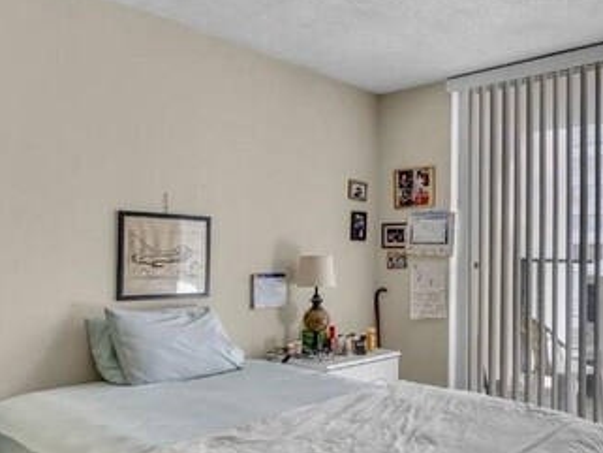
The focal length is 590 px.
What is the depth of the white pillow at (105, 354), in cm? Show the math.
Edges: (91, 317), (113, 384)
Actual size ≈ 34.1 cm
Size in the image = √((113 − 91)² + (384 − 317)²) = 71 px
Depth = focal length × actual size ÷ size in the image = 590 × 34.1 ÷ 71 = 283.4 cm
